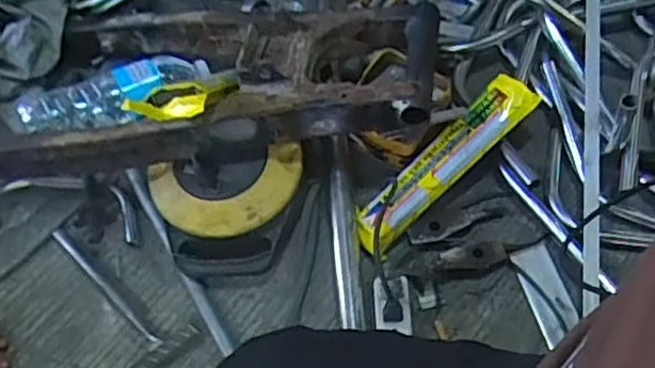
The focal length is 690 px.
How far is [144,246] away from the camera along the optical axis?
3.175 feet

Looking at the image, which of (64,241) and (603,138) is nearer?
(603,138)

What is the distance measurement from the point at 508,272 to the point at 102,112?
59.7 centimetres

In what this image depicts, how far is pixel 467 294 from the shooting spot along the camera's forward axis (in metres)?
0.87

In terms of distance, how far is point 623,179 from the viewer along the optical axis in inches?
34.18

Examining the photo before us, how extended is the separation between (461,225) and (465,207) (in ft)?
0.09

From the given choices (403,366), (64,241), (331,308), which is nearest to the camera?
(403,366)

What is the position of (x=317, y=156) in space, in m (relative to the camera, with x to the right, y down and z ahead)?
(-0.011, -0.039, 1.046)

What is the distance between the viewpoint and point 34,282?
97.5 cm

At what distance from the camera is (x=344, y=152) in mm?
988

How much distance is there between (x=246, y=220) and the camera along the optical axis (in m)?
0.88

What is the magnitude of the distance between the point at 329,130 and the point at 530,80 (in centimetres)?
33.1

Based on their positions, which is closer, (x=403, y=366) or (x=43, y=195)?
(x=403, y=366)

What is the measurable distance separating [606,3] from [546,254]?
0.39 m

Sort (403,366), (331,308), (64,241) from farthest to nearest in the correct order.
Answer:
(64,241) → (331,308) → (403,366)

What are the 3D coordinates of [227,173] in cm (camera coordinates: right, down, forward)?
(-12.3, -1.1, 90.8)

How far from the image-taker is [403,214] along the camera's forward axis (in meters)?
0.88

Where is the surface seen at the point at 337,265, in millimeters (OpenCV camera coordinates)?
(15, 109, 908)

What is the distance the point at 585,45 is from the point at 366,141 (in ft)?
1.14

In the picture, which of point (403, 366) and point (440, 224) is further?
point (440, 224)

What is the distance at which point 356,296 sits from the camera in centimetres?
86.3

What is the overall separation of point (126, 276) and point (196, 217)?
0.463ft

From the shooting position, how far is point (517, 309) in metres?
0.85
